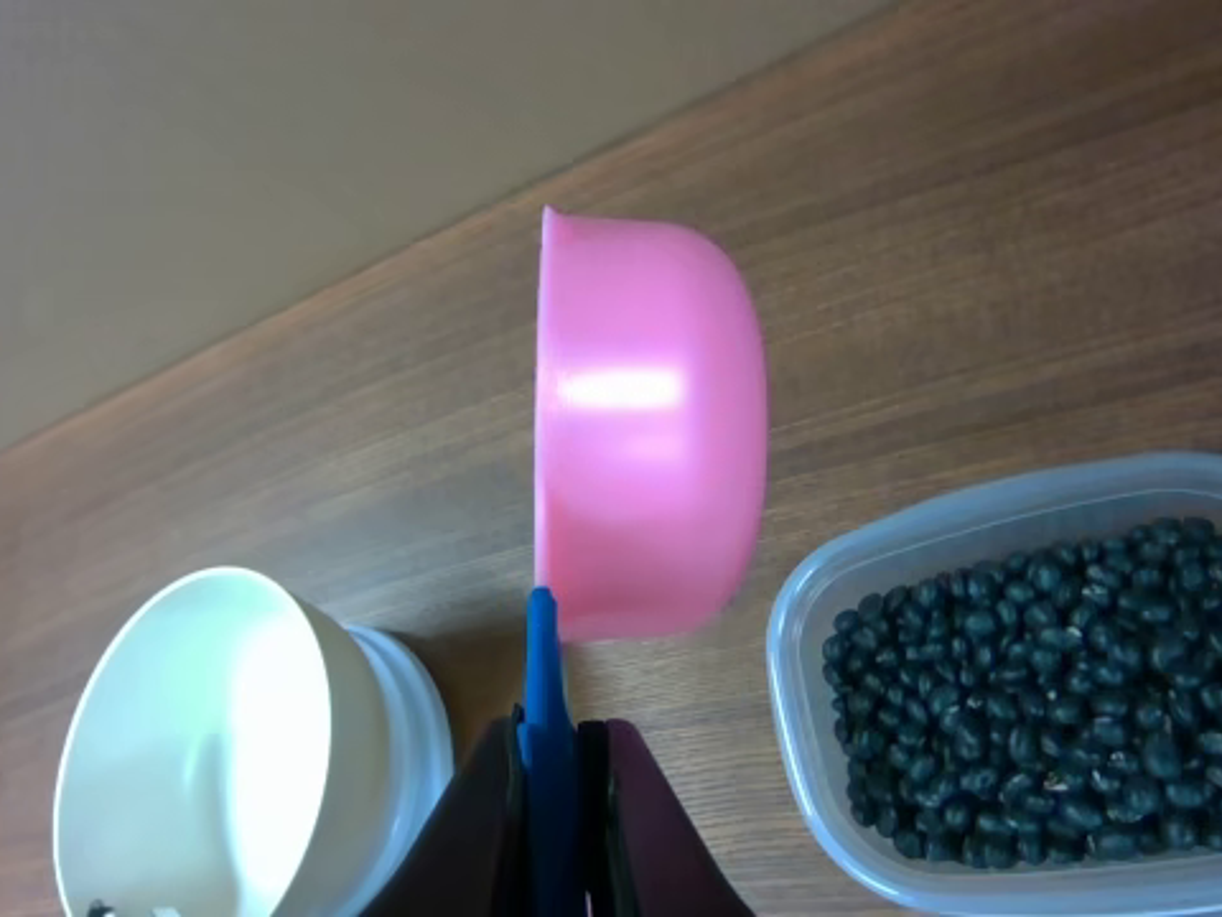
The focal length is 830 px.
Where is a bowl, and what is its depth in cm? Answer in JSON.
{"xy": [258, 765], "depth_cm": 41.0}
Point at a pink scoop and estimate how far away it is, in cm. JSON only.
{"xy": [650, 398], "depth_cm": 10.8}
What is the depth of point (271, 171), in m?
0.49
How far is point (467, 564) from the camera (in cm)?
43.9
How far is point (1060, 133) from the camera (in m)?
0.36
